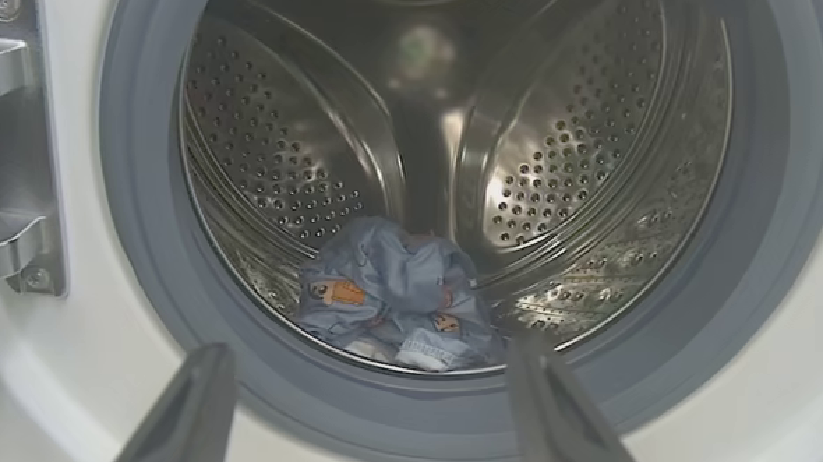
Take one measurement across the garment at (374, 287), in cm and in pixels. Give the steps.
Real size ≈ 15.1 cm
Opposite edges: (307, 265), (492, 327)
Size in the image = sqrt((492 - 307)^2 + (327 - 265)^2) = 195 px
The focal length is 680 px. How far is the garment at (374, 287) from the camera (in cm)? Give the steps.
Distance = focal length * real size / size in the image = 680 * 15.1 / 195 = 52.7 cm
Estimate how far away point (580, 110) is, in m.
0.638
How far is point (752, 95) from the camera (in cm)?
31.3
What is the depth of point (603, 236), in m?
0.656
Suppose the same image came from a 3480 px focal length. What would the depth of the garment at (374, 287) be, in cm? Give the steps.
Distance = focal length * real size / size in the image = 3480 * 15.1 / 195 = 269.5 cm
